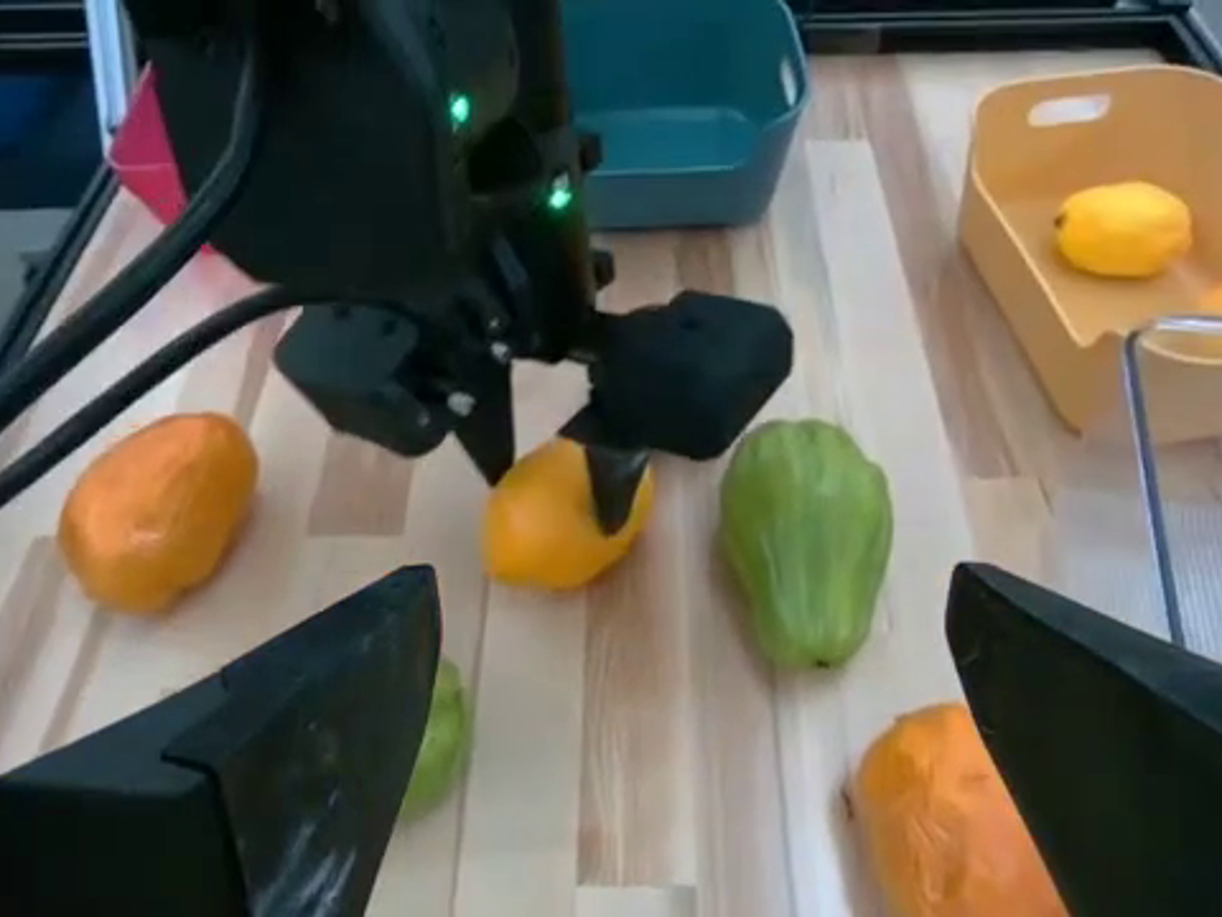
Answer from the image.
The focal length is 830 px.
Pushing the orange fruit seen at x=548, y=548 in a straight line until it touches the green squash seen at x=803, y=485: which way does the orange fruit seen at x=548, y=548 travel in the camera's view, right or left? right
In pixel coordinates, is x of the orange fruit seen at x=548, y=548 minus x of the yellow fruit seen at x=159, y=500 negative or positive? positive
Suppose a robot must pull the yellow fruit seen at x=159, y=500, not push it, so it lines up with the image centre. Which side of the yellow fruit seen at x=159, y=500 should the gripper hold, right or left? right
